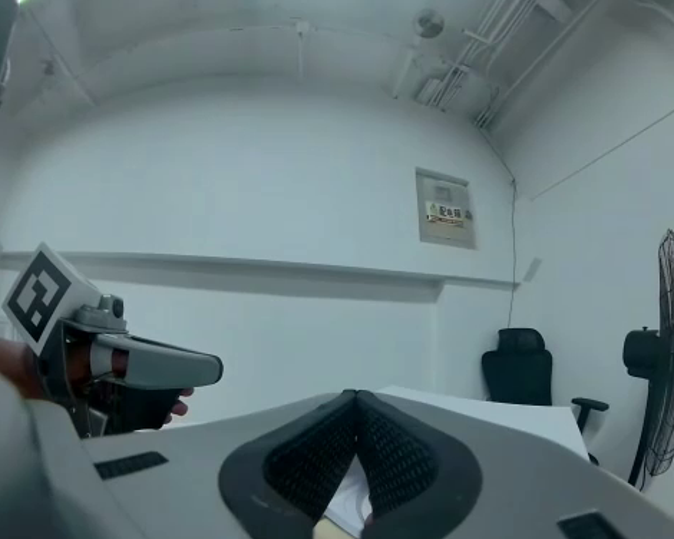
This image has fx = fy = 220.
Question: How far away from the viewer does the black office chair sit? [metres] No need to be exact. Write 'absent' for anything that's not in the picture.
Answer: 1.0

